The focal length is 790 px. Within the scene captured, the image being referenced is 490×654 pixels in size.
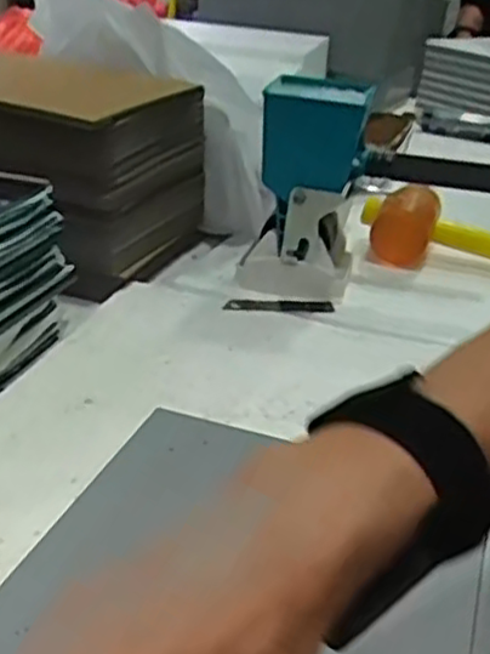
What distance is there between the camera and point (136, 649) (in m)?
0.211

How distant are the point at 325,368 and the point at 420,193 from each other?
311 mm

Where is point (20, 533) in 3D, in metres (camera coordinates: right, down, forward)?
(-0.129, 0.117, 0.436)

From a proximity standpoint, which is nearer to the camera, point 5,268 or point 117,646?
point 117,646

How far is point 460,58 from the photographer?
6.298 feet

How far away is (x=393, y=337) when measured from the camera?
0.728 m

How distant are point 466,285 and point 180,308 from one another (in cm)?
31.7

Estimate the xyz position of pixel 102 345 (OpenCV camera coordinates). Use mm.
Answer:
(-121, 16, 670)

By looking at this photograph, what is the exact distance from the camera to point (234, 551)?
23.0 centimetres

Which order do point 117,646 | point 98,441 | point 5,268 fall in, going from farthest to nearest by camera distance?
point 5,268 > point 98,441 > point 117,646

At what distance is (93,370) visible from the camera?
62.1 cm

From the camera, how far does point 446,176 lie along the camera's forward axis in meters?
0.810

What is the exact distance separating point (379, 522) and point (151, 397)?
381 millimetres

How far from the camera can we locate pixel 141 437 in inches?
20.55

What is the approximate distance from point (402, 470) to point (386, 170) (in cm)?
58.5

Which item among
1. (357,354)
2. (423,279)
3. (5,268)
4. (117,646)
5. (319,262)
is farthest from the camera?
(423,279)

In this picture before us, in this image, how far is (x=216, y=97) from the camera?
0.884 meters

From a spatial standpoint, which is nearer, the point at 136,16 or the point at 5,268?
the point at 5,268

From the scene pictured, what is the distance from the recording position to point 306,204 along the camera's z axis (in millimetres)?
761

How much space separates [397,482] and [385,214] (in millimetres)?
704

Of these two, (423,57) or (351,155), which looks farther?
(423,57)

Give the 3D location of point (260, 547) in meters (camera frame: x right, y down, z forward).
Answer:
(0.005, 0.065, 0.228)

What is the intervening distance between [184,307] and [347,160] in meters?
0.196
